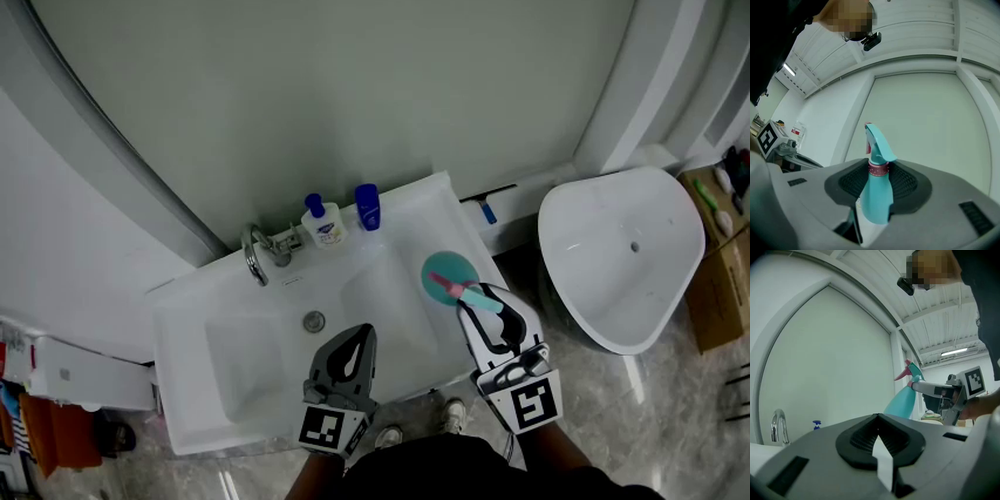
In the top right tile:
Operator: Which sits closer to the camera, pixel x=855, y=110 or pixel x=834, y=134, in this frame?
Robot: Pixel x=834, y=134.
Operator: I want the one farther from the camera, pixel x=816, y=144 or pixel x=869, y=71.
Robot: Pixel x=869, y=71.
Operator: Pixel x=822, y=143 and pixel x=871, y=86: which one is nearer to the camera?
Robot: Pixel x=822, y=143.
Operator: How far from the camera would you say pixel x=884, y=86 is?
Robot: 1119 mm.
Operator: Checking: how far is pixel x=834, y=134 from pixel x=869, y=71?
Robot: 1288 mm.
Operator: Distance from pixel x=871, y=86 to pixel x=884, y=86?
Robot: 261 mm.
